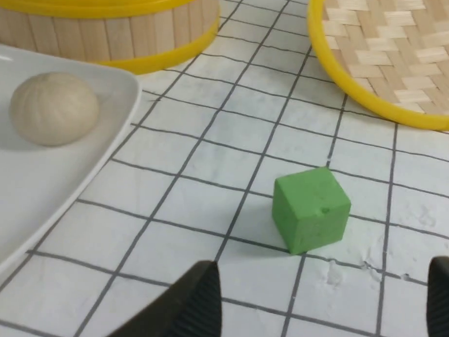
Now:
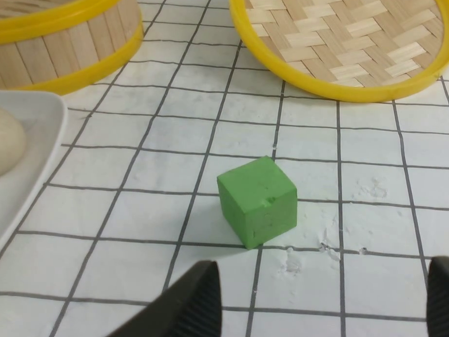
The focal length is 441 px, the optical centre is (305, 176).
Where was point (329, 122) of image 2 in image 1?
[386, 143]
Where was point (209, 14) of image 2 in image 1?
[283, 19]
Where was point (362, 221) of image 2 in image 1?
[408, 247]
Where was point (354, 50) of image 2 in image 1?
[420, 76]
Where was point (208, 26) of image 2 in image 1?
[280, 31]
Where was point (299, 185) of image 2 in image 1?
[351, 200]
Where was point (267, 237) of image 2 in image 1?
[312, 246]
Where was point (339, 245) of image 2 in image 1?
[381, 266]
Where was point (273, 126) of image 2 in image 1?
[330, 137]
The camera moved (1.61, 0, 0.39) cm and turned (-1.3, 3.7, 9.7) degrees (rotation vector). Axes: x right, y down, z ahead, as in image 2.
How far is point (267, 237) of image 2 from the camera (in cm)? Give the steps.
In image 1: (312, 246)
Lens distortion: small
Corrected for the turn = (312, 246) rotated by (1.3, -3.7, -9.7) degrees = (294, 236)
Disparity in x = 294 − 267 = 27 px
Pixels from centre = 294 − 305 = -11 px
Depth = (focal length × move right − pixels from centre × move ahead) ÷ disparity = (441 × 1.61 − (-11) × 0.39) ÷ 27 = (710.01 − (-4.29)) ÷ 27 = 714.3 ÷ 27 = 26.5 cm
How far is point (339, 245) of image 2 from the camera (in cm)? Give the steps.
In image 1: (381, 266)
Lens distortion: small
Corrected for the turn = (381, 266) rotated by (1.3, -3.7, -9.7) degrees = (365, 243)
Disparity in x = 365 − 339 = 26 px
Pixels from centre = 365 − 305 = 60 px
Depth = (focal length × move right − pixels from centre × move ahead) ÷ disparity = (441 × 1.61 − 60 × 0.39) ÷ 26 = (710.01 − 23.4) ÷ 26 = 686.61 ÷ 26 = 26.4 cm
